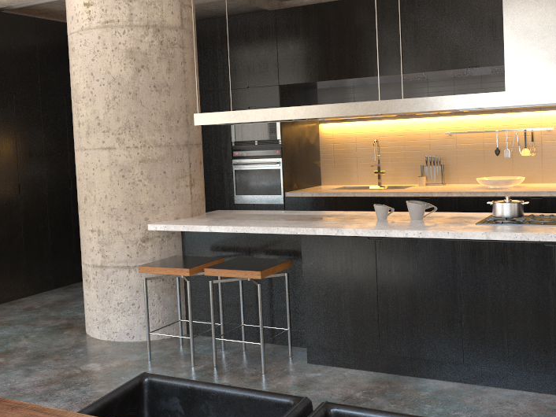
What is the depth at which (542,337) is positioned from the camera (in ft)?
13.5

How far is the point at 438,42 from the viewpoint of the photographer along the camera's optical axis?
6932mm

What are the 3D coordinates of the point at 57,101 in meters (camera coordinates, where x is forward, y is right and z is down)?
(7.85, -2.49, -1.21)

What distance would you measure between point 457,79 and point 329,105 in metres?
3.56

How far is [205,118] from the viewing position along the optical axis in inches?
210

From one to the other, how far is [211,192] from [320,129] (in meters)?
1.60

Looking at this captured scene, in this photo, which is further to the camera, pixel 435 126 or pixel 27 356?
pixel 435 126

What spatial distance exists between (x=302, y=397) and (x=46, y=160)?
6162mm

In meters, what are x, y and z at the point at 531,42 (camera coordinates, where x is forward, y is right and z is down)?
(4.22, 1.55, -1.01)

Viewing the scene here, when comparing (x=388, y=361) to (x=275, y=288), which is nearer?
(x=388, y=361)

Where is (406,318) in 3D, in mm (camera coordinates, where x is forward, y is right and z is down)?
(4501, 822, 699)

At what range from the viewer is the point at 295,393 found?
436 cm

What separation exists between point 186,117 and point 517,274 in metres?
2.91

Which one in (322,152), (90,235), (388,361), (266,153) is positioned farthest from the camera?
(322,152)

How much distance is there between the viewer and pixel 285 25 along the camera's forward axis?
7.72 meters

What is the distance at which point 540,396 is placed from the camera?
163 inches

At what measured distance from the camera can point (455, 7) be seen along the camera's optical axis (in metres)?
6.81

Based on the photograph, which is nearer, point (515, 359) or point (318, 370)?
point (515, 359)

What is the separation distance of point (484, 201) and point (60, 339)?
163 inches

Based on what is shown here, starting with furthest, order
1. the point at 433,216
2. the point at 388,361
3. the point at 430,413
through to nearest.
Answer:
1. the point at 433,216
2. the point at 388,361
3. the point at 430,413

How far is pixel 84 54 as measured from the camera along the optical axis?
5.51 metres

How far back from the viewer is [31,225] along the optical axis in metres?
7.55

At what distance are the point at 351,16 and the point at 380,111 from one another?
3.02m
